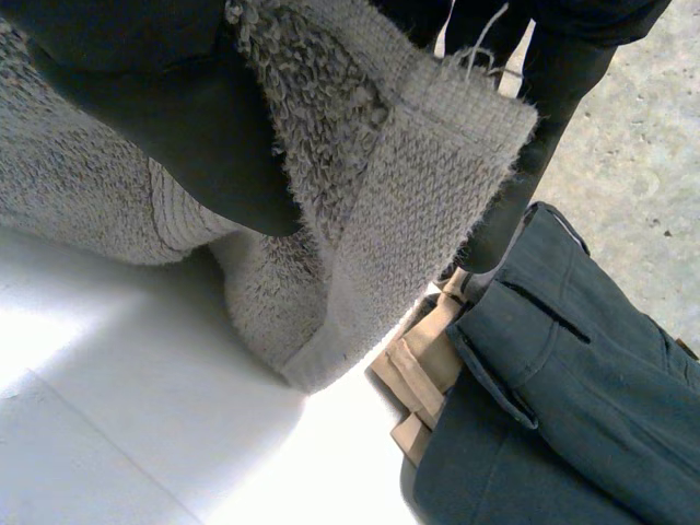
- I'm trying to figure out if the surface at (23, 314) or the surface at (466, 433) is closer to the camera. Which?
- It's the surface at (23, 314).
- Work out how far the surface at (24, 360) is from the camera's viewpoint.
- 0.149 metres.
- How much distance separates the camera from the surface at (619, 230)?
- About 0.578 metres from the camera.
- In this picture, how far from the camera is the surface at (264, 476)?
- Approximately 0.176 metres.
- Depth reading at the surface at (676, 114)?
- The surface at (676, 114) sits about 0.521 metres away.
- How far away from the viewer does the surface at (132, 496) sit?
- 0.141 metres from the camera.
